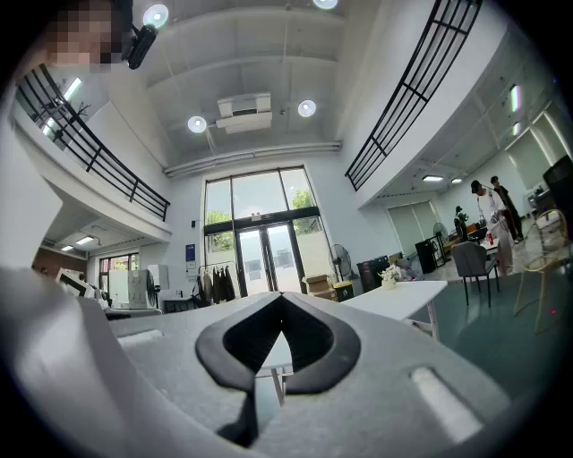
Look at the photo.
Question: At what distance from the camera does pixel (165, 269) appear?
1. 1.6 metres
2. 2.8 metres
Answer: 2.

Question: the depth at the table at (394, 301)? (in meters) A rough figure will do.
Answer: 0.6 metres

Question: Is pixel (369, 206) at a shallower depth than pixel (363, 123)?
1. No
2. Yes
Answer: 1.

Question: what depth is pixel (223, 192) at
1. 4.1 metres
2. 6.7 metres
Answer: 1.

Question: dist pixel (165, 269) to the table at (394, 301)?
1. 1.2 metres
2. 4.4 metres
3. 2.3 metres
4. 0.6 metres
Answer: 2.

